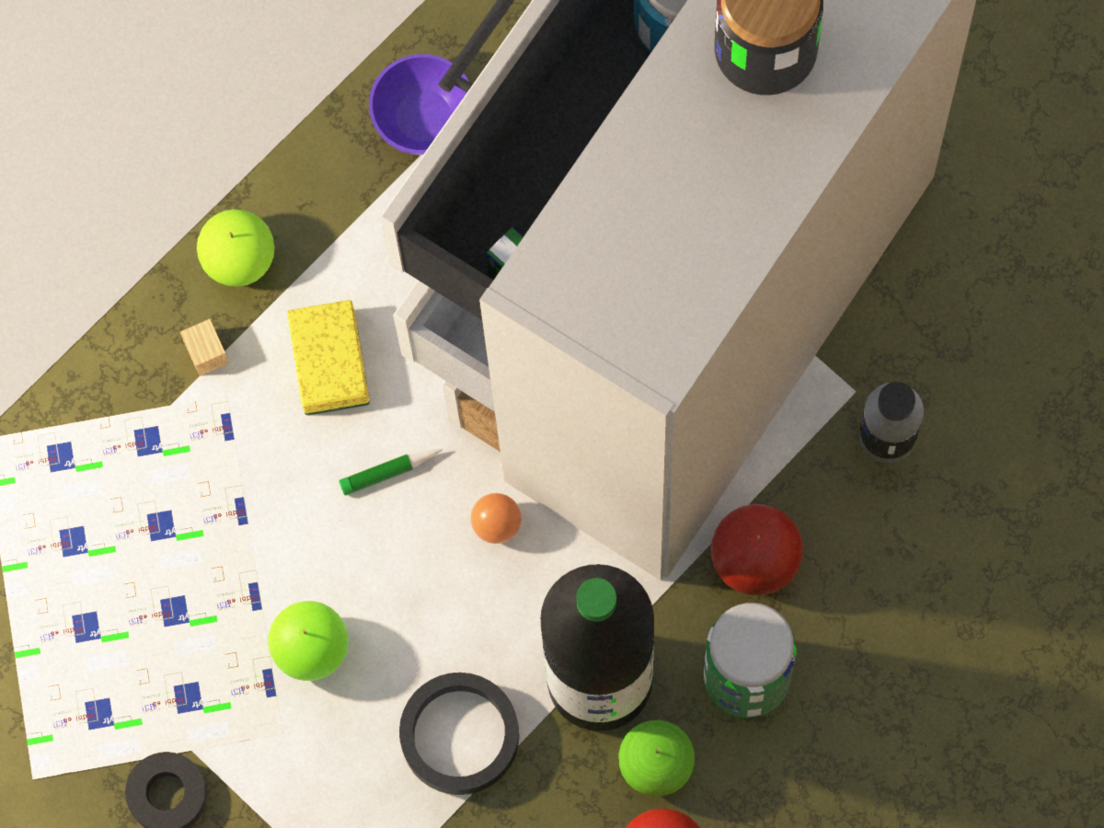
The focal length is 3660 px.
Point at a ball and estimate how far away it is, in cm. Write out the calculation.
Position in the image: (496, 518)
Edges: (478, 500), (513, 535)
Size in the image = sqrt((513 - 478)^2 + (535 - 500)^2) = 49 px
Real size ≈ 4.1 cm
Depth = focal length * real size / size in the image = 3660 * 4.1 / 49 = 306.2 cm
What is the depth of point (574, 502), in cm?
299.8
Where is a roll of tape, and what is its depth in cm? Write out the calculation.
Position in the image: (456, 685)
Edges: (459, 672), (459, 794)
Size in the image = 794 - 672 = 122 px
Real size ≈ 10.1 cm
Depth = focal length * real size / size in the image = 3660 * 10.1 / 122 = 303.0 cm
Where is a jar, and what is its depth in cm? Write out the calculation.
Position in the image: (749, 660)
Edges: (705, 654), (793, 666)
Size in the image = sqrt((793 - 705)^2 + (666 - 654)^2) = 89 px
Real size ≈ 7.0 cm
Depth = focal length * real size / size in the image = 3660 * 7.0 / 89 = 287.9 cm
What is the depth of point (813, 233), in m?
2.686
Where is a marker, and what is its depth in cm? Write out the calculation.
Position in the image: (384, 471)
Edges: (342, 487), (443, 448)
Size in the image = sqrt((443 - 342)^2 + (487 - 448)^2) = 108 px
Real size ≈ 9.2 cm
Depth = focal length * real size / size in the image = 3660 * 9.2 / 108 = 311.8 cm
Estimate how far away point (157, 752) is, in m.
3.035
